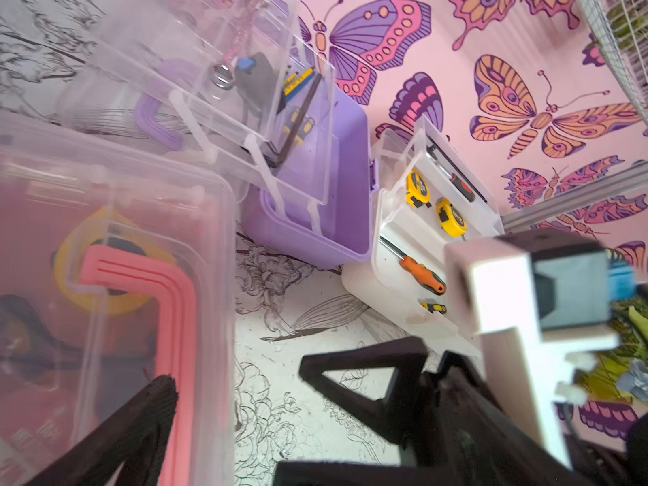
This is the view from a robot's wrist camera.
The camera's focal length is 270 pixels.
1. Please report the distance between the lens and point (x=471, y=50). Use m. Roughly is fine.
0.45 m.
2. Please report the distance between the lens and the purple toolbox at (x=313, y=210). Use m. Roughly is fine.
0.28 m.
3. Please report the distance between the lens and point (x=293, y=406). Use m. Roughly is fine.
0.29 m.
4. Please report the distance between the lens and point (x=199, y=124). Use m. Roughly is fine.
0.21 m.
